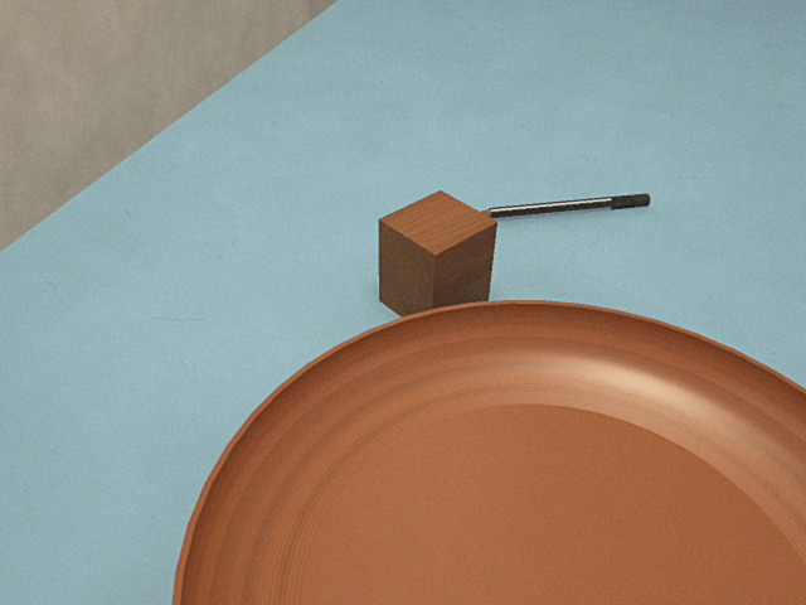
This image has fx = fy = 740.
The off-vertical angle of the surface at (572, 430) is 90°.
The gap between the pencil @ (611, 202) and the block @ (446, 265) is 1.8 in.
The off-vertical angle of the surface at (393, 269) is 0°.
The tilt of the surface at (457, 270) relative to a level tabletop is 90°.
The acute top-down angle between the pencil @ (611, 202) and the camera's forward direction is 78°.
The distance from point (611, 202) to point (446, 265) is 5.8 in.
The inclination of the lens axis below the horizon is 39°.
